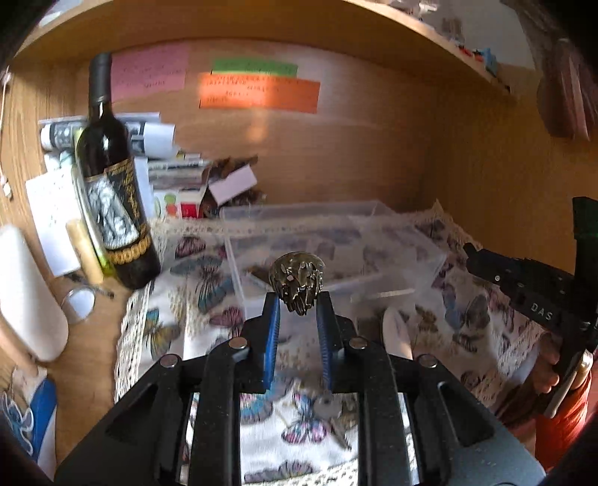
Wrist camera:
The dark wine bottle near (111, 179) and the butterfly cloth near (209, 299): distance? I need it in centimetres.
17.5 cm
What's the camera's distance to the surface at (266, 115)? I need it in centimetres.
35.7 cm
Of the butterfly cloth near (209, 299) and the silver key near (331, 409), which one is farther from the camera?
the butterfly cloth
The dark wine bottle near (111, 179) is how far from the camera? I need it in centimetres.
17.0 cm
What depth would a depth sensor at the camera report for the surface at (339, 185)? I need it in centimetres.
48.0 cm
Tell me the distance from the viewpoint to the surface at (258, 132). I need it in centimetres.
37.1 cm
